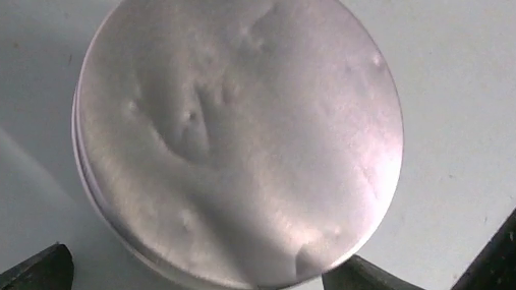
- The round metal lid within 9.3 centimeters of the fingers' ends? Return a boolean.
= true
